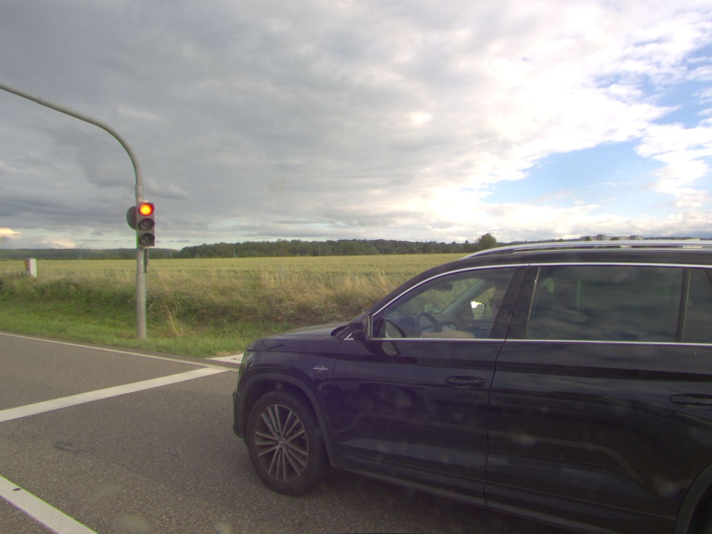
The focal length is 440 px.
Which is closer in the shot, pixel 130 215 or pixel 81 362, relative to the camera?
pixel 81 362

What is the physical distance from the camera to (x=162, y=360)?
328 inches

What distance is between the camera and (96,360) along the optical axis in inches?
329

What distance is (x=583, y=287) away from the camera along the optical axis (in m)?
2.13

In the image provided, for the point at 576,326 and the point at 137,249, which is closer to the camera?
the point at 576,326

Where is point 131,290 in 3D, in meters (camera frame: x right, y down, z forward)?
(-9.02, 0.95, 18.25)

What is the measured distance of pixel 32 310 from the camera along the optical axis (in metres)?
21.9

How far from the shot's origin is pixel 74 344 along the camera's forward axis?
10.5 metres

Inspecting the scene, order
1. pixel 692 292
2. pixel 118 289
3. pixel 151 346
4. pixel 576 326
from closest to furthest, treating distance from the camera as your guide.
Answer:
1. pixel 692 292
2. pixel 576 326
3. pixel 151 346
4. pixel 118 289

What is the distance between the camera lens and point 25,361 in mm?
8396

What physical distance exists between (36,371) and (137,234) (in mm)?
4990

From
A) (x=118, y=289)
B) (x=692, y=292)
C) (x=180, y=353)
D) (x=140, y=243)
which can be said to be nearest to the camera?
(x=692, y=292)

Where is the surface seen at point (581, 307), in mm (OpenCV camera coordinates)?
(1232, 211, 2310)

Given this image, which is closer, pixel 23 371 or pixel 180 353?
pixel 23 371

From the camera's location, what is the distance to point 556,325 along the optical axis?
220 centimetres

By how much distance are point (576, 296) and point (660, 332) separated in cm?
43

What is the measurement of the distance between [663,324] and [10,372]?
896cm

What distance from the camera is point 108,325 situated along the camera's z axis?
49.2 ft

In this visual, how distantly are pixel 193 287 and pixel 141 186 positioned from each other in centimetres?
542

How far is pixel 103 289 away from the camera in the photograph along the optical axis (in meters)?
20.2

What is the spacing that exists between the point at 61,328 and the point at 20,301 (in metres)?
13.8

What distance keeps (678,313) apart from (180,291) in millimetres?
16163

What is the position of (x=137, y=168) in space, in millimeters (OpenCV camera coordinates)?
(-5700, -2470, 11874)
